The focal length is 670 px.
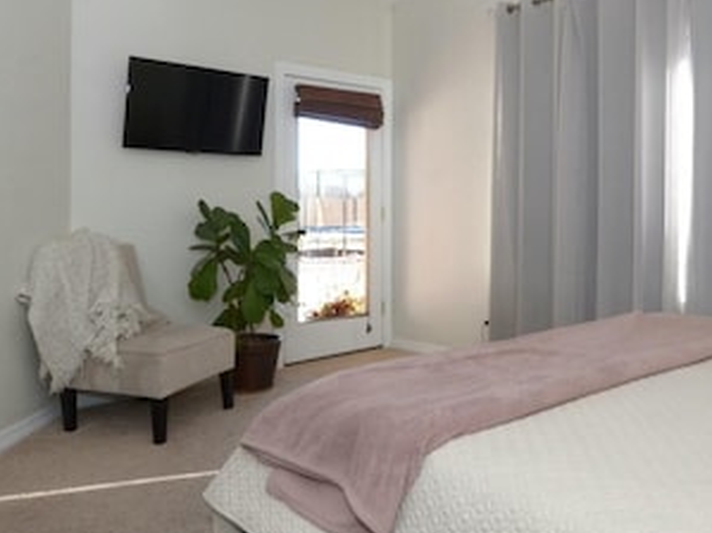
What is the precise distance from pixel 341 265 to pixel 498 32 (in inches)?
78.9

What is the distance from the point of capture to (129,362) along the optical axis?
327cm

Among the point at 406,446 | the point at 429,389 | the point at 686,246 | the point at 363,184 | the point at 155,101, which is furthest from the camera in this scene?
the point at 363,184

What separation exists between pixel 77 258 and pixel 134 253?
1.42 ft

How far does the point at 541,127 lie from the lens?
3.93m

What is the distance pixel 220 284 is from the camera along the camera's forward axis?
4.37m

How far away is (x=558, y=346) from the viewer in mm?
2086

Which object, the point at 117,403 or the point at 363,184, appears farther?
the point at 363,184

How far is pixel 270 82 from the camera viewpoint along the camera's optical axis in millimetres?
4485

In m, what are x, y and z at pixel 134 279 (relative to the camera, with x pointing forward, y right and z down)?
(3.78, -1.18, 0.05)

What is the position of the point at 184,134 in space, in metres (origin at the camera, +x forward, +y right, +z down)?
(4.06, -1.01, -0.80)

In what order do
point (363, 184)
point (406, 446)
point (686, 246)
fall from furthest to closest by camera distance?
point (363, 184)
point (686, 246)
point (406, 446)

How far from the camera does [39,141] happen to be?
347cm

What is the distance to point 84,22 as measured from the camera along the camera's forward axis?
148 inches

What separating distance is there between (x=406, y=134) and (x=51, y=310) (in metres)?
2.74

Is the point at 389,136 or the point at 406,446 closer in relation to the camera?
the point at 406,446

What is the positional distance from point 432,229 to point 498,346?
276 centimetres

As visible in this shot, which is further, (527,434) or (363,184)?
(363,184)

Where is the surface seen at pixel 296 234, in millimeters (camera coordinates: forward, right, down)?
(4359, -367, -221)

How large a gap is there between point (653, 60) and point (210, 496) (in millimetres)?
2972

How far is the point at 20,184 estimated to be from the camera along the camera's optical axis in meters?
3.35

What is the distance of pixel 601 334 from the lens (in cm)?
224

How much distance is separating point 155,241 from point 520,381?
2.95 metres
